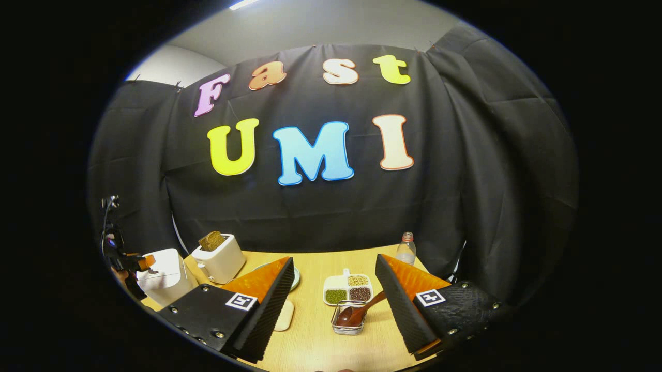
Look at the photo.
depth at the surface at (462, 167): 64.0 centimeters
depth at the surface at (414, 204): 74.0 centimeters
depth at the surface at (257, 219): 78.7 centimeters
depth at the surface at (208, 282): 43.4 centimeters
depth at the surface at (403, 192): 74.2 centimeters
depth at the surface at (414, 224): 75.3 centimeters
